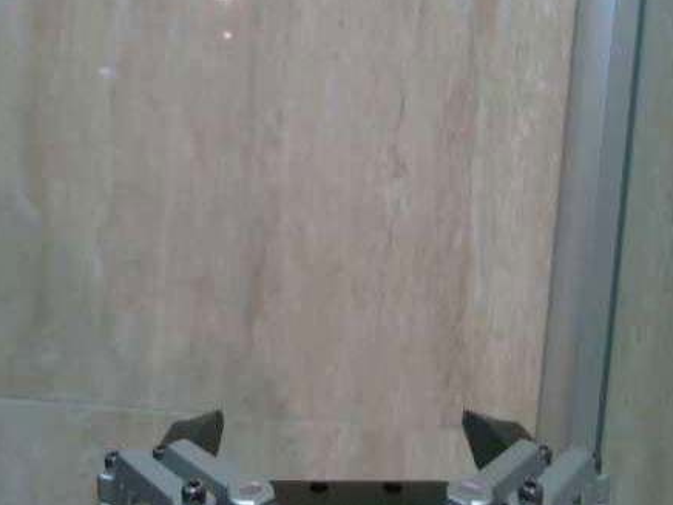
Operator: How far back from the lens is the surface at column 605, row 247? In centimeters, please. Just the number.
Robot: 38.1
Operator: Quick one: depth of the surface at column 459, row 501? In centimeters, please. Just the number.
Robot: 13.3
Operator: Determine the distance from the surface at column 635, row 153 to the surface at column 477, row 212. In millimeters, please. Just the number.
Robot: 123
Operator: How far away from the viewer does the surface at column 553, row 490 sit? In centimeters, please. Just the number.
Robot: 14.0
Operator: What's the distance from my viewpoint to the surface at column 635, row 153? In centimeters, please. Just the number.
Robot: 39.5
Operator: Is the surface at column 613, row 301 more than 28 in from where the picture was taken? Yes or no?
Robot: no
